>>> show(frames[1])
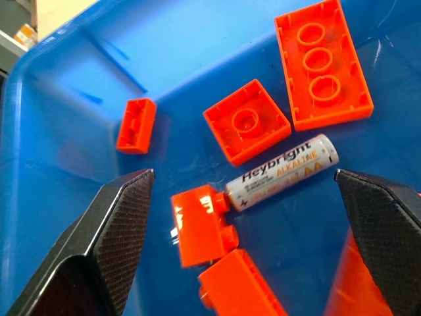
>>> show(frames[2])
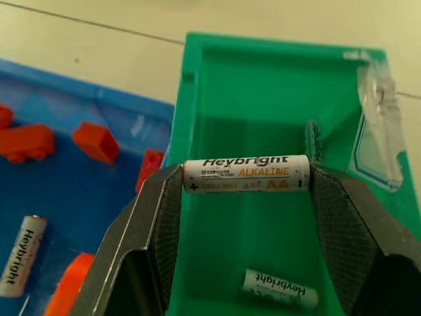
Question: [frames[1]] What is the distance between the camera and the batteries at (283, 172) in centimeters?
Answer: 12.4

